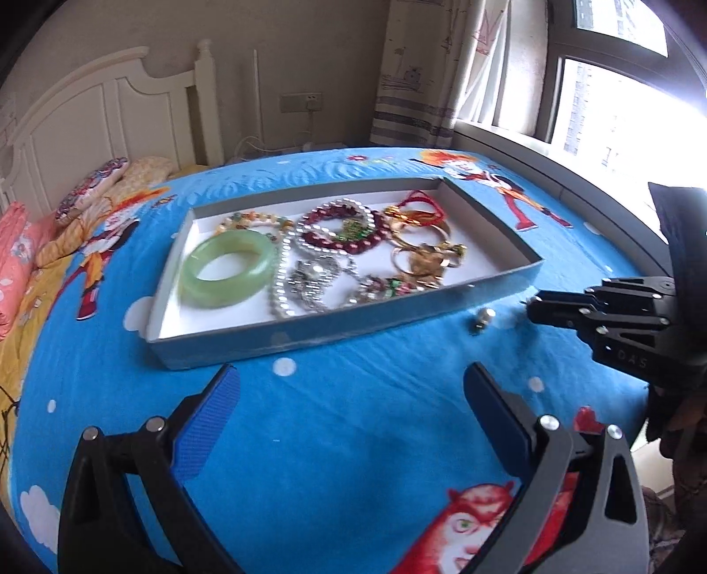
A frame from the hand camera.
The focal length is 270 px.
Let me know the depth of the point at (295, 512). 9.4 centimetres.
I'd like the distance from the camera to the point at (349, 117). 101.4 centimetres.
For this image, determine the depth of the point at (346, 285). 20.0 centimetres.
